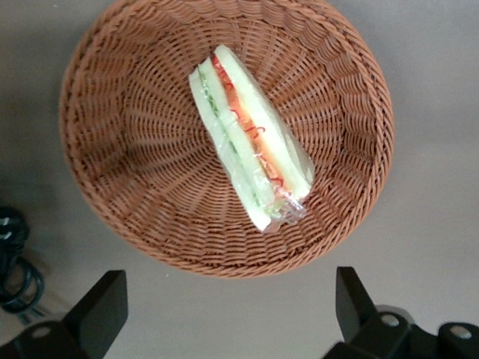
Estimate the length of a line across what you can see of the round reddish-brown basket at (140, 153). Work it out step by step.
Actual span ~ 28.3 cm
Edges: (60, 122), (392, 122)
Apparent span = 392 - 60 = 332 px
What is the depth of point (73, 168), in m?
0.323
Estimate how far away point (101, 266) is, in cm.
43.6
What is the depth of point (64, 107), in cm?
30.0
